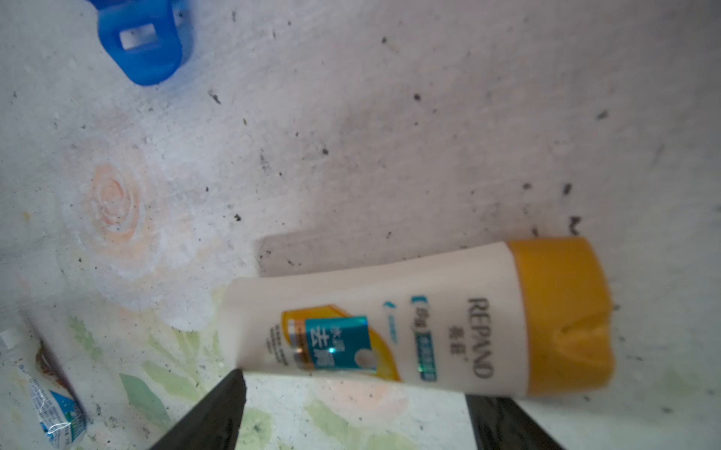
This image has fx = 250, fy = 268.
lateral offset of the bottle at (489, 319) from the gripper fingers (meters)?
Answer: 0.036 m right
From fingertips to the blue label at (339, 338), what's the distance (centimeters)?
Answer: 2.4 cm
